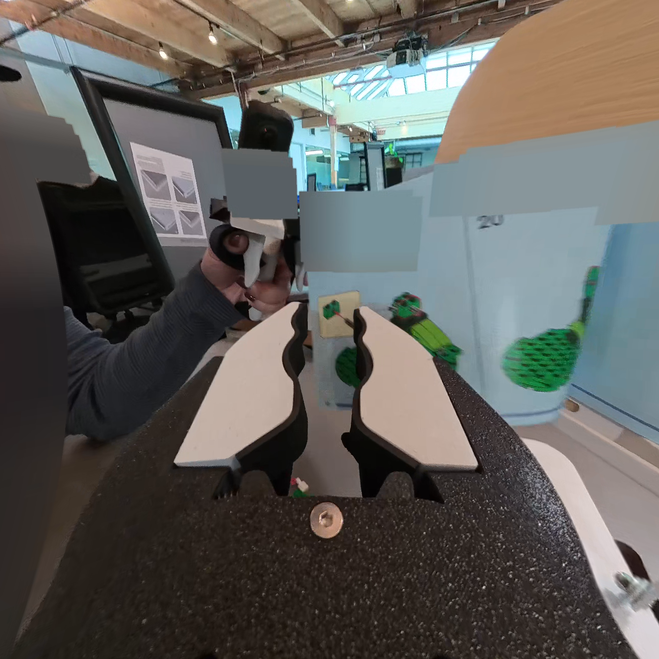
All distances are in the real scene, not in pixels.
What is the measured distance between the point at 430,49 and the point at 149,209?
19.567 feet

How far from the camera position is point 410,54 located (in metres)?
4.10

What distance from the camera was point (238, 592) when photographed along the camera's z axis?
0.04 metres

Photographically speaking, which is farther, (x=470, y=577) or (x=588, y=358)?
(x=588, y=358)

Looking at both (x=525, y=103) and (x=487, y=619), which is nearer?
(x=487, y=619)

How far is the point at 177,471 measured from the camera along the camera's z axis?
60mm

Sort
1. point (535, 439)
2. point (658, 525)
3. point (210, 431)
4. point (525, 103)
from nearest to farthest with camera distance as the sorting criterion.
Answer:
1. point (210, 431)
2. point (525, 103)
3. point (658, 525)
4. point (535, 439)

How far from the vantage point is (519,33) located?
19.2cm

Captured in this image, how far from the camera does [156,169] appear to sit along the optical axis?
1.406 feet

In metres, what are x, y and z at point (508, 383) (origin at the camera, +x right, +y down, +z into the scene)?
(0.094, 0.028, 0.145)

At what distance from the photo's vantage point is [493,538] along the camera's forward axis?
1.89 inches

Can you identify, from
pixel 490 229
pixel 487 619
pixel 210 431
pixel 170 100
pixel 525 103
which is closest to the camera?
pixel 487 619

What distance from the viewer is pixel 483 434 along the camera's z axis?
0.226 feet

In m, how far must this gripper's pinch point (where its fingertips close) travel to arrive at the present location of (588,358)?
0.14

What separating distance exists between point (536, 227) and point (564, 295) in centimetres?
3.6

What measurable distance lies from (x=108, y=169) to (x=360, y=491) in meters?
4.65

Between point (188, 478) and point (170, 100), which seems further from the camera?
point (170, 100)

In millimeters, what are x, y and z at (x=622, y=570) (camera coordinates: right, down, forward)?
(227, 187, 214)

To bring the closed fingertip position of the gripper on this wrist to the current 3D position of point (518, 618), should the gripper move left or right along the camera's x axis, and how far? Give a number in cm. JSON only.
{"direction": "right", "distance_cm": 2.7}

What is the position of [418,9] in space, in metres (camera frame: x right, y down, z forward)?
(1.330, -4.793, 4.145)

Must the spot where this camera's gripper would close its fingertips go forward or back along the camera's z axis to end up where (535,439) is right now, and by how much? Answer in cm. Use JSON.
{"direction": "forward", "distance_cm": 18.5}

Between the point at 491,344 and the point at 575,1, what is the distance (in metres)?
0.21

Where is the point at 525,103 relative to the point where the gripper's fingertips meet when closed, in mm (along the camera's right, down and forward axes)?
(131, -141, 41)

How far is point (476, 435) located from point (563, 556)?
0.081 feet

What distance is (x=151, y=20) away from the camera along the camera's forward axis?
428.9cm

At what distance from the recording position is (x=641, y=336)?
0.13 meters

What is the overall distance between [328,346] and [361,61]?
6575 mm
